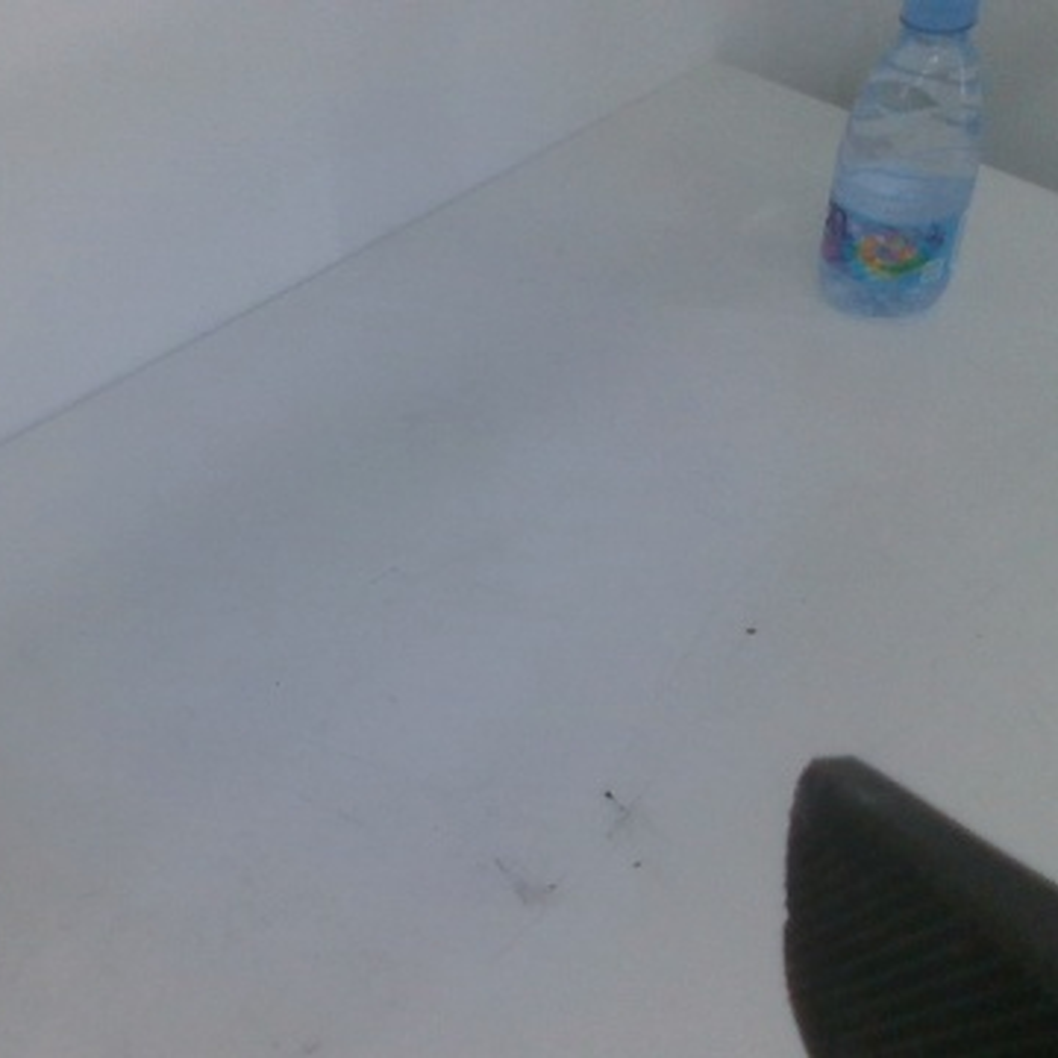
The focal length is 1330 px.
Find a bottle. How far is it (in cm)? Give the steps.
Position in the image: (912, 133)
Endpoints: (842, 143), (975, 168)
Apparent size = sqrt((975 - 842)^2 + (168 - 143)^2) = 135 px
Actual size ≈ 6.1 cm
Distance from the camera = focal length * actual size / apparent size = 1330 * 6.1 / 135 = 60.1 cm
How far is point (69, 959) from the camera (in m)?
0.487
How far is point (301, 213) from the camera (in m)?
0.732
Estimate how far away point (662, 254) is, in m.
0.734
